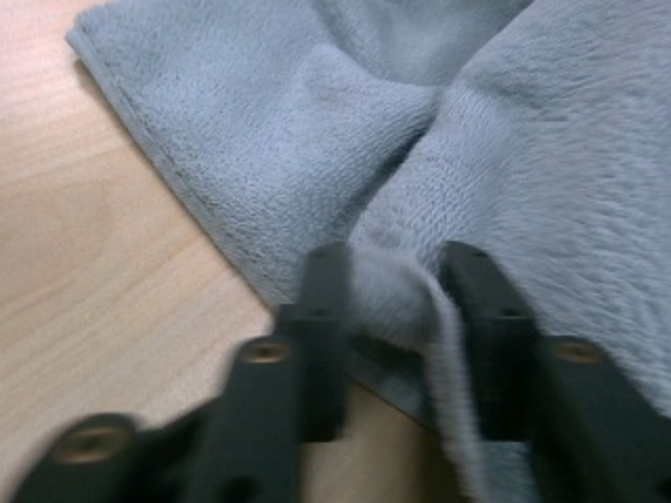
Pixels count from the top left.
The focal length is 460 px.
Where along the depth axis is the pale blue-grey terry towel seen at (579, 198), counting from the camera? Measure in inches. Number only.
4.1
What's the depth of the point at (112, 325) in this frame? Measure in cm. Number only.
12.1
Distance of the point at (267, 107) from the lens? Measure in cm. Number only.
16.5
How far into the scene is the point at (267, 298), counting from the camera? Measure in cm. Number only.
12.1
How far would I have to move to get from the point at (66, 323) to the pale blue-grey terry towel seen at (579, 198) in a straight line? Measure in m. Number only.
0.131
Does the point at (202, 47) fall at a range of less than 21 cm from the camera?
Yes.
